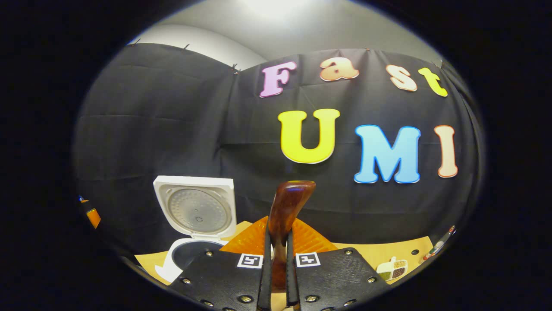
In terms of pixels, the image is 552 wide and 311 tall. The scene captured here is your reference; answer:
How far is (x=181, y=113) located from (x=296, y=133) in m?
0.88

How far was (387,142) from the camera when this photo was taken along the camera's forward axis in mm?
478

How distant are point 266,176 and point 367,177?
553 millimetres

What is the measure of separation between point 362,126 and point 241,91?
0.95 metres

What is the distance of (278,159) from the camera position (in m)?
0.77

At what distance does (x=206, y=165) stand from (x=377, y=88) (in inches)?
52.65

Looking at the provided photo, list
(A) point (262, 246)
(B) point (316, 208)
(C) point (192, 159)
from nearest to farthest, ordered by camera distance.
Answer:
1. (A) point (262, 246)
2. (B) point (316, 208)
3. (C) point (192, 159)

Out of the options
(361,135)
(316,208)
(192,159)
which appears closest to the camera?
(361,135)

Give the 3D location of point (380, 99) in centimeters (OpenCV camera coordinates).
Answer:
(53.0, -34.2, 49.1)

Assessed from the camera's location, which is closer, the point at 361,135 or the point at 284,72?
the point at 361,135

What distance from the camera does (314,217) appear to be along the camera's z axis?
2.104ft

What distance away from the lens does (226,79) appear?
3.633 ft

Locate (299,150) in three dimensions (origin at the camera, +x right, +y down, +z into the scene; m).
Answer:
(0.114, -0.046, 0.707)

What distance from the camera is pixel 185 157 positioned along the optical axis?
2.953 feet

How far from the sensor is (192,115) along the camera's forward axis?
2.971ft

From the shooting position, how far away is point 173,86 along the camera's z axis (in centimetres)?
69.7

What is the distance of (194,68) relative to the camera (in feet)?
2.60

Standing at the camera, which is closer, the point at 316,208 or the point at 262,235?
the point at 262,235

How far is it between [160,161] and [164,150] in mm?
103

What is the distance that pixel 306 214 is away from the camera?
662 millimetres

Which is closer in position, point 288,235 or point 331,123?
point 288,235

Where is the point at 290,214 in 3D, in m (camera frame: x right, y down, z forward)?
(0.009, 0.042, 0.083)

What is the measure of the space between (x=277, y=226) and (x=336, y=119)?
66.3 centimetres
